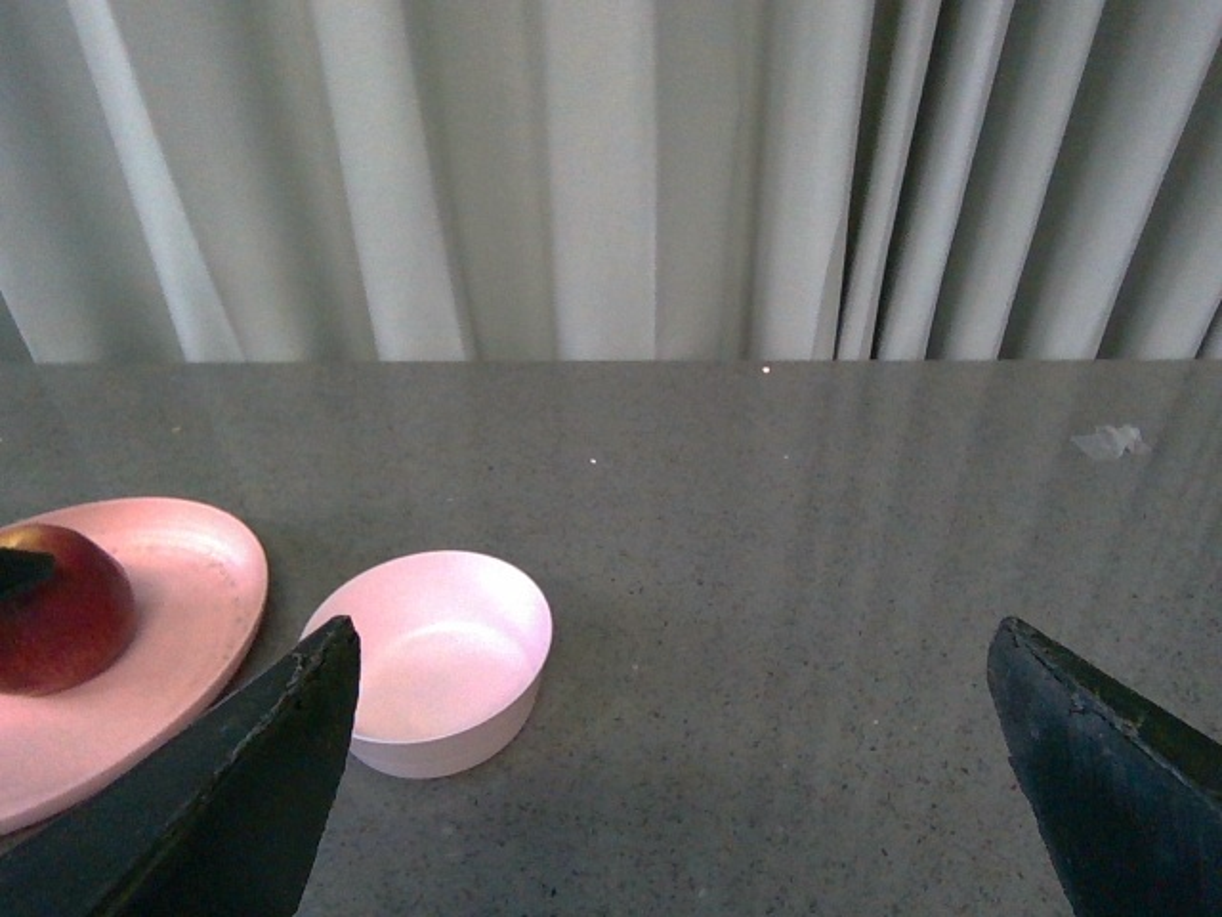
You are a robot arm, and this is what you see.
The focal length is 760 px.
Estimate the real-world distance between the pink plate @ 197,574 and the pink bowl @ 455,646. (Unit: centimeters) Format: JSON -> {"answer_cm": 18.0}
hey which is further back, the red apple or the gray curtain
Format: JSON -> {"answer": "gray curtain"}
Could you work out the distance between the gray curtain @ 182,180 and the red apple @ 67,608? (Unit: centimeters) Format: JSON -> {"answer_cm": 40.2}
